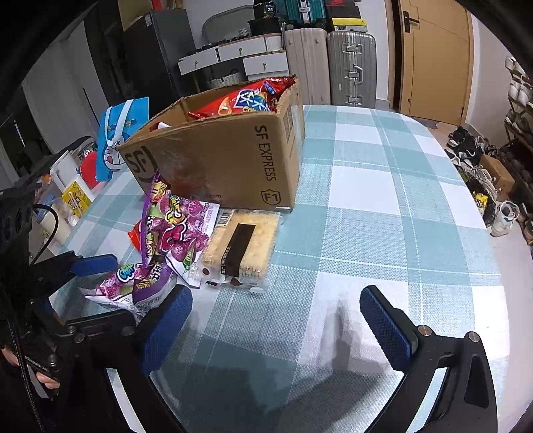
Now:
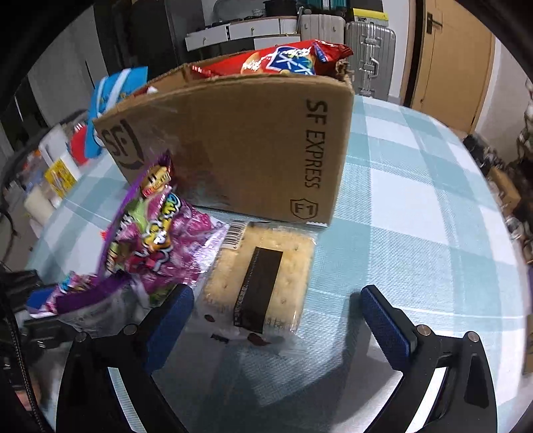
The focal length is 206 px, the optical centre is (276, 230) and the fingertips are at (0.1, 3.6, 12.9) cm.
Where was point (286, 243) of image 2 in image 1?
[259, 220]
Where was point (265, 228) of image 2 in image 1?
[245, 212]
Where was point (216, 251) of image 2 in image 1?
[213, 228]
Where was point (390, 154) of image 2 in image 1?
[353, 151]
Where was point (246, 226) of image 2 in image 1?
[232, 212]
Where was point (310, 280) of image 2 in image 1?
[277, 244]
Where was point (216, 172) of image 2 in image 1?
[210, 176]
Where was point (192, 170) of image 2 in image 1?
[194, 177]
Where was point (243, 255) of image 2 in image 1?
[229, 229]
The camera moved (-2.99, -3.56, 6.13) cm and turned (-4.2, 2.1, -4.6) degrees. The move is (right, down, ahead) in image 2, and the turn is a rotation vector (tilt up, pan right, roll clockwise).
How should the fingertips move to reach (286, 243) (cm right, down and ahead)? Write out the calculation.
Same point in image 1: (259, 220)
Lens distortion: small
Without the rotation = (259, 220) rotated by (4.2, -2.1, 4.6) degrees = (253, 203)
Disparity in y = 203 − 243 = -40 px
Pixels from centre = 203 − 230 = -27 px
Depth = (focal length × move down − pixels from centre × move ahead) ÷ disparity = (206 × (-3.56) − (-27) × 6.13) ÷ (-40) = (-733.36 − (-165.51)) ÷ (-40) = -567.85 ÷ (-40) = 14.2 cm
Right of the camera = (x − centre x) × depth ÷ focal length = (286 − 276) × 14.2 ÷ 206 = 0.7 cm
Down from the camera = (y − centre y) × depth ÷ focal length = (243 − 230) × 14.2 ÷ 206 = 0.9 cm
Offset = (right, down, depth) − fingertips = (0.7, 0.9, 14.2) − (0.1, 3.6, 12.9) = (0.6, -2.7, 1.3) cm
Between the fingers? no
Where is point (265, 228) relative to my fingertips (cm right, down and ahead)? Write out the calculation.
Same point in image 1: (245, 212)
Lens distortion: small
Without the rotation = (245, 212) rotated by (4.2, -2.1, 4.6) degrees = (239, 194)
Disparity in y = 194 − 228 = -34 px
Pixels from centre = 194 − 230 = -36 px
Depth = (focal length × move down − pixels from centre × move ahead) ÷ disparity = (206 × (-3.56) − (-36) × 6.13) ÷ (-34) = (-733.36 − (-220.68)) ÷ (-34) = -512.68 ÷ (-34) = 15.1 cm
Right of the camera = (x − centre x) × depth ÷ focal length = (265 − 276) × 15.1 ÷ 206 = -0.8 cm
Down from the camera = (y − centre y) × depth ÷ focal length = (228 − 230) × 15.1 ÷ 206 = -0.1 cm
Offset = (right, down, depth) − fingertips = (-0.8, -0.1, 15.1) − (0.1, 3.6, 12.9) = (-0.9, -3.7, 2.2) cm
Between the fingers? no
